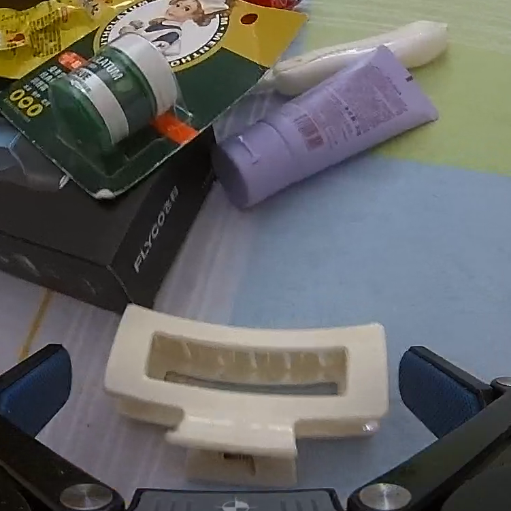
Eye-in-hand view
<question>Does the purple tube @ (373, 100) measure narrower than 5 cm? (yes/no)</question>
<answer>yes</answer>
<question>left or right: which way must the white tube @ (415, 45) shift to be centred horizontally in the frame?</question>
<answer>left</answer>
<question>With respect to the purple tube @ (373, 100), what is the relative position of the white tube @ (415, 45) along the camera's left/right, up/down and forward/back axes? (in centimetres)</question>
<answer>3.3 right, 3.9 up and 2.8 forward</answer>
